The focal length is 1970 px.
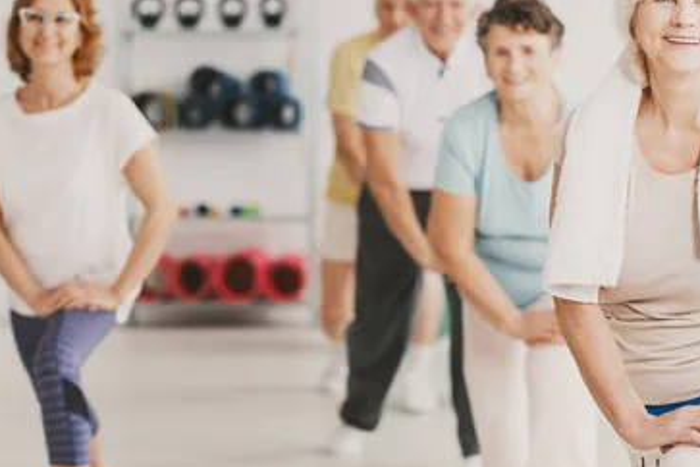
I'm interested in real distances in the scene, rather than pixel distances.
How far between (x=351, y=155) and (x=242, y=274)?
270 cm

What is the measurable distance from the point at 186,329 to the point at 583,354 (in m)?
6.64

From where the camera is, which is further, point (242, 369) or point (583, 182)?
point (242, 369)

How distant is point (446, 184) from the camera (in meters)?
4.50

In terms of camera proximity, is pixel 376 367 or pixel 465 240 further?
pixel 376 367

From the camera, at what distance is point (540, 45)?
4.52 meters

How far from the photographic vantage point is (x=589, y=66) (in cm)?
965

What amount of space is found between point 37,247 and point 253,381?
3.31m

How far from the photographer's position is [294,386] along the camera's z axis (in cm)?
766

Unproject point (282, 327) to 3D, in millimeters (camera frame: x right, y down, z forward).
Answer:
(-331, 459, 9668)

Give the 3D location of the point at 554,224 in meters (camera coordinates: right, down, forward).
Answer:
(0.32, -0.01, 3.08)

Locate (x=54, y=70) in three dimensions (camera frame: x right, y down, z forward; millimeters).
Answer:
(-689, -380, 4622)

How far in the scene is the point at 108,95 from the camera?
4638mm

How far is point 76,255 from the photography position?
4.58 metres

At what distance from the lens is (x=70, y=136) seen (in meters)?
4.58

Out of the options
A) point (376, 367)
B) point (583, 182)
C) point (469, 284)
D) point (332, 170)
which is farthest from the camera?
point (332, 170)

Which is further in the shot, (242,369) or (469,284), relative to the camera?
(242,369)

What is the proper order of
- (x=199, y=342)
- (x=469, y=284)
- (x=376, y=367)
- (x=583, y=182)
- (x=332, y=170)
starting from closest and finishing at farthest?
(x=583, y=182) < (x=469, y=284) < (x=376, y=367) < (x=332, y=170) < (x=199, y=342)

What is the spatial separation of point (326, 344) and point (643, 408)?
5.92 m

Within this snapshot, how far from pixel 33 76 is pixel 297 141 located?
5.14 metres

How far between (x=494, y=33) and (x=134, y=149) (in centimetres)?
88

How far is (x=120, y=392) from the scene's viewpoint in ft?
24.5

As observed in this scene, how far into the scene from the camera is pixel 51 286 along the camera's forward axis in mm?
4607
